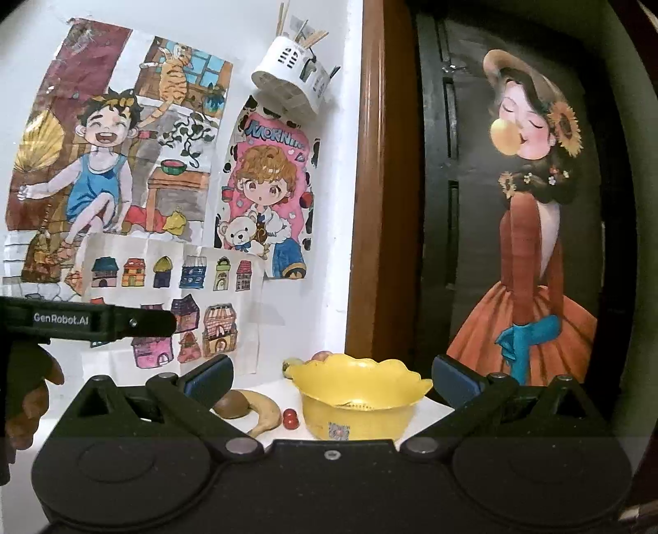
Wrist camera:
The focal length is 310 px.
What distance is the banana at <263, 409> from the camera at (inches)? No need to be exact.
about 19 inches
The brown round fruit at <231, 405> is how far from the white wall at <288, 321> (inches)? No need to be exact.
about 11 inches
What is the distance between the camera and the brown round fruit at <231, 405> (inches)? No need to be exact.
about 18 inches
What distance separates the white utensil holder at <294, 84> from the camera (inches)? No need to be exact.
about 22 inches
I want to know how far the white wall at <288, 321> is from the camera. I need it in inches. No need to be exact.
about 28 inches
